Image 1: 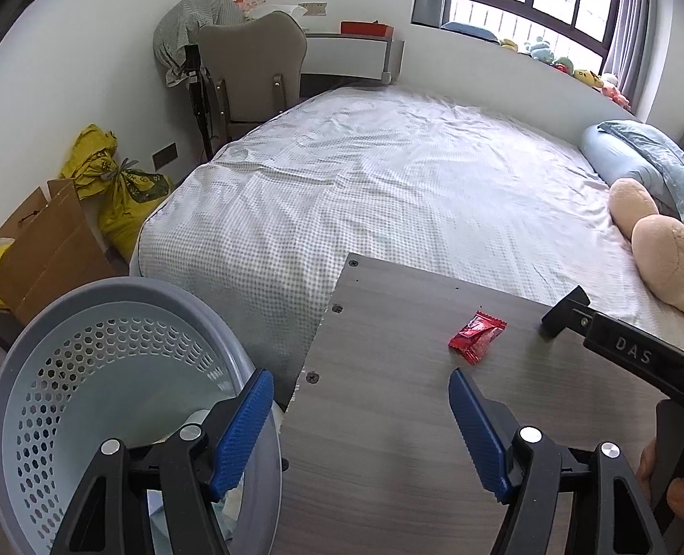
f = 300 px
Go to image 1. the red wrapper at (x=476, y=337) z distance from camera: 188 mm
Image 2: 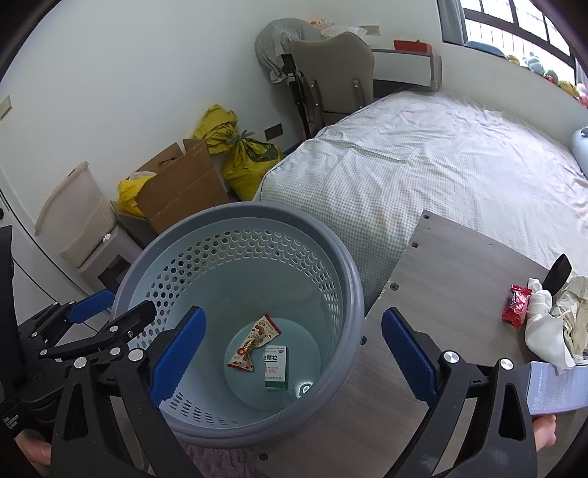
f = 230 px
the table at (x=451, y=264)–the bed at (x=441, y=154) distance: 463 mm
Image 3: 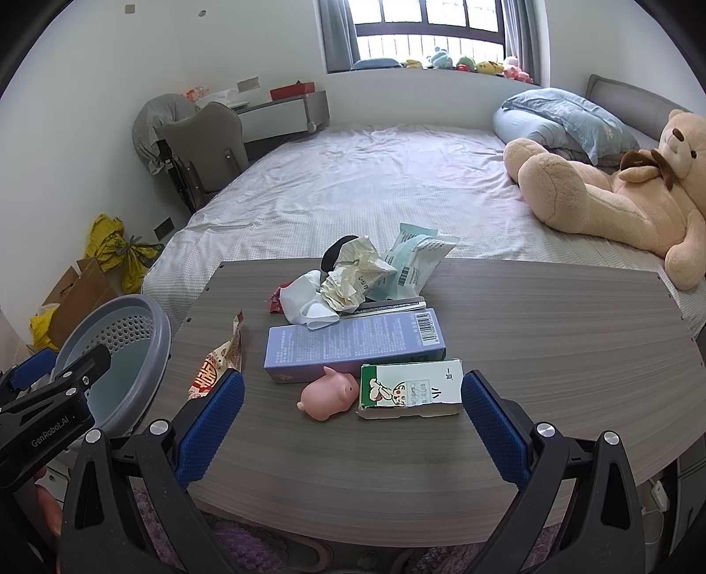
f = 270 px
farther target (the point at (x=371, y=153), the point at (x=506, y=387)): The point at (x=371, y=153)
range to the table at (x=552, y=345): 221 mm
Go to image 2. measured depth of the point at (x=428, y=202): 373 mm
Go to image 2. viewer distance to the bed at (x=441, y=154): 479 mm
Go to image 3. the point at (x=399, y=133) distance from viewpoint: 1223 mm
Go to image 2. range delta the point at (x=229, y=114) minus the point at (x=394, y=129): 485 mm
